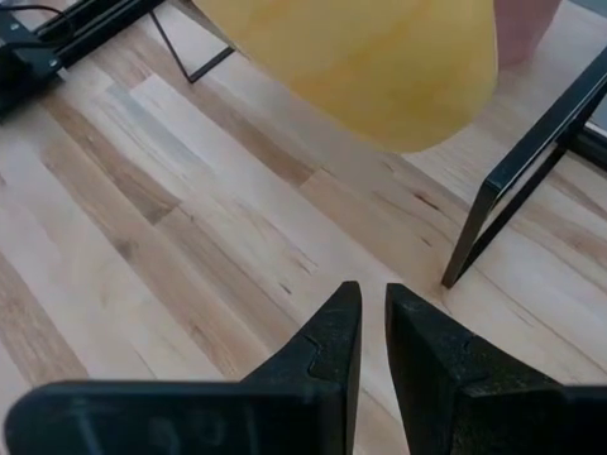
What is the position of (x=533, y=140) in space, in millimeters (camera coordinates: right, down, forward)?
(124, -47, 214)

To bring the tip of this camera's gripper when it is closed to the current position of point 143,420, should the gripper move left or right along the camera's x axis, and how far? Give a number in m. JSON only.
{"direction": "left", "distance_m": 0.032}

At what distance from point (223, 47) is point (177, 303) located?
35.3cm

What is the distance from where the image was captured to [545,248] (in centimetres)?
37.5

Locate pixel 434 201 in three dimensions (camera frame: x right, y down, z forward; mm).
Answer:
(135, -27, 416)

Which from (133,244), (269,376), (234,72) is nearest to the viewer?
(269,376)

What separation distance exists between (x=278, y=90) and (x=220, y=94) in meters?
0.075

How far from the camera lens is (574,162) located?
41.0 cm

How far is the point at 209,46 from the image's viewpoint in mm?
570

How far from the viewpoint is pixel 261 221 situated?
1.438 feet

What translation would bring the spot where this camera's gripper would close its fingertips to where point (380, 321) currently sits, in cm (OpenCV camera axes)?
(5.1, 6.7, 26.4)

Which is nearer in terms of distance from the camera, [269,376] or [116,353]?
[269,376]

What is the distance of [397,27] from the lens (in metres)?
0.114

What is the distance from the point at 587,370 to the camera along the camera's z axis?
1.063 ft

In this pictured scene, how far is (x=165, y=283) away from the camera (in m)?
0.424

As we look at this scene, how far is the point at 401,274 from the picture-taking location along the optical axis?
0.388m

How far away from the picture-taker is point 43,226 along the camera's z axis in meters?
0.478

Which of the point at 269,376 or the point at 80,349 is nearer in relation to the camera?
the point at 269,376

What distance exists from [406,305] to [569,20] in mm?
325

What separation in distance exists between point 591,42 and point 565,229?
0.174 m

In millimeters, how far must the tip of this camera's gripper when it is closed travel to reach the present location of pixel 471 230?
179

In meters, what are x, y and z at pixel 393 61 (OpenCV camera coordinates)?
(0.027, -0.050, 0.122)

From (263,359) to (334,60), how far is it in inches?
12.11

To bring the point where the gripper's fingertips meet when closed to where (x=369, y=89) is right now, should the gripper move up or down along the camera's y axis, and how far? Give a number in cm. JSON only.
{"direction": "up", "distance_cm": 6.3}

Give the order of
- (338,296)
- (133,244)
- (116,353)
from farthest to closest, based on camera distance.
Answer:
(133,244), (116,353), (338,296)

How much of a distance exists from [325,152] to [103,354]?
304mm

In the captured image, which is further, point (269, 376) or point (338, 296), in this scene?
point (338, 296)
